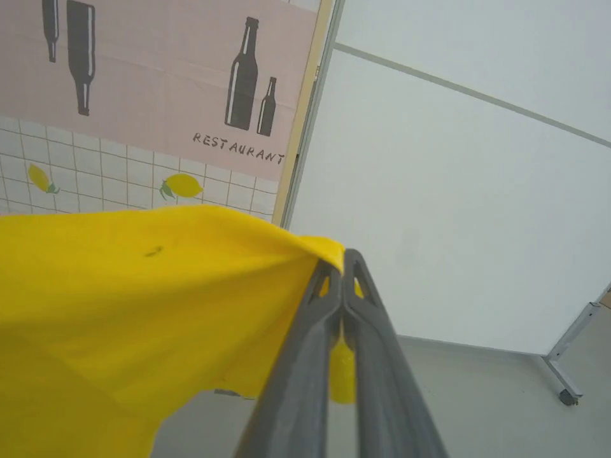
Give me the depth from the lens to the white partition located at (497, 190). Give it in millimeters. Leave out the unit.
830
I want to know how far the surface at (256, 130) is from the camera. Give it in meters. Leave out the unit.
0.626
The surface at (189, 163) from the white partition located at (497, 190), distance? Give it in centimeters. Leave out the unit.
79.0
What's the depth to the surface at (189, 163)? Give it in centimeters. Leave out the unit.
65.1
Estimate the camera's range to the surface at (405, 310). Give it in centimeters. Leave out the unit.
104.4
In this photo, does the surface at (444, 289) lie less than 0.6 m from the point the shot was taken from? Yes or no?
no
